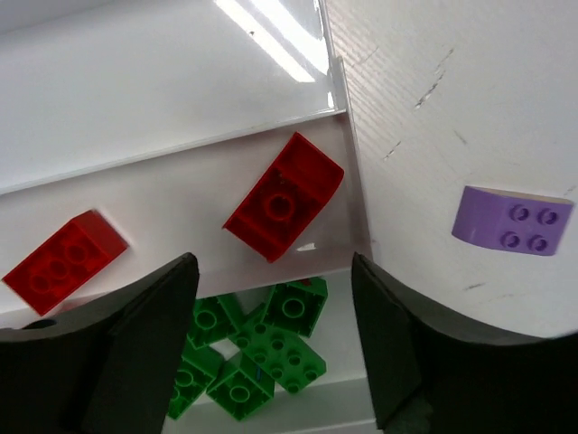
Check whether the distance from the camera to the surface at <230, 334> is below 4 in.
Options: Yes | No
No
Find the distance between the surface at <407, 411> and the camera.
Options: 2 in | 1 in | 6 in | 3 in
3 in
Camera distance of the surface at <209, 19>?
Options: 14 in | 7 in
7 in
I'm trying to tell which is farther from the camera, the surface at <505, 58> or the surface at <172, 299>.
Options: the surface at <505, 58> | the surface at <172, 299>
the surface at <505, 58>
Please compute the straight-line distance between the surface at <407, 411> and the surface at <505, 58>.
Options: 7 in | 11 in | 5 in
7 in
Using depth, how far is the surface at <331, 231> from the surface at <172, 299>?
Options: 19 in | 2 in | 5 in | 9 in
5 in
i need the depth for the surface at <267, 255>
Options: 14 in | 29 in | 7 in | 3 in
7 in
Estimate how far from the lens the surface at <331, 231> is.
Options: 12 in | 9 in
9 in
